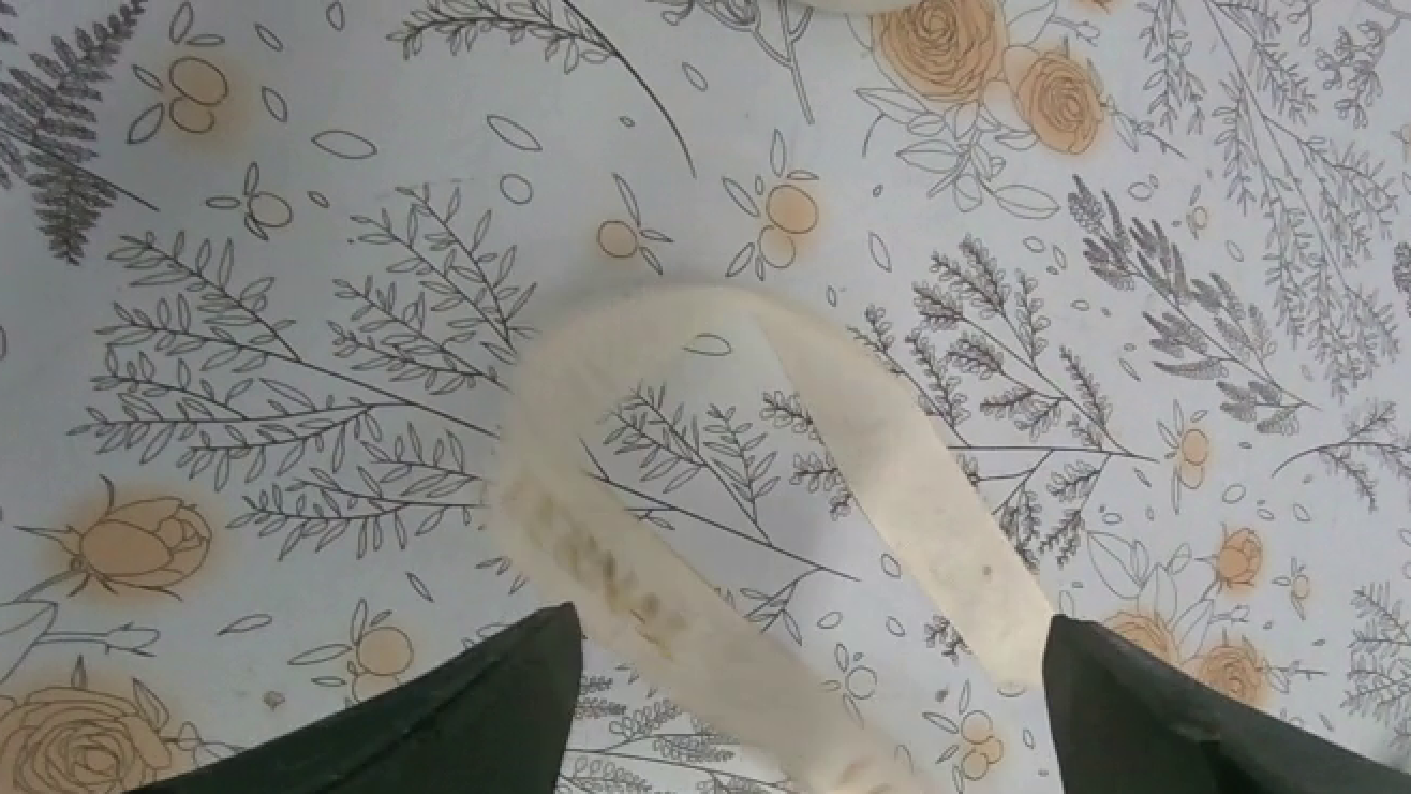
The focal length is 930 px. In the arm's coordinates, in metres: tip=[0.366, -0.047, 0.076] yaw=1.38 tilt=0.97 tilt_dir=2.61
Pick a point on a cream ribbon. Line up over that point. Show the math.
Cream ribbon: pixel (588, 552)
Spot straight below the gripper: (694, 611)
Error right in the image: about -0.023 m
Error up in the image: about 0.014 m
Image right, in the arm's axes = (cos(yaw), sin(yaw)) = (cos(1.38), sin(1.38)) = (0.190, 0.982)
Image up, in the arm's axes = (-sin(yaw), cos(yaw)) = (-0.982, 0.190)
Move = error right * image right + error up * image up = -0.023 * (0.190, 0.982) + 0.014 * (-0.982, 0.190) = (-0.018, -0.020) m
New position = tip + move = (0.366, -0.047) + (-0.018, -0.020) = (0.348, -0.067) m
Distance to move = sqrt((-0.018)^2 + (-0.020)^2) = 0.027 m
Lined up before the move (within 0.02 m)? 0.027 >= 0.02, so no
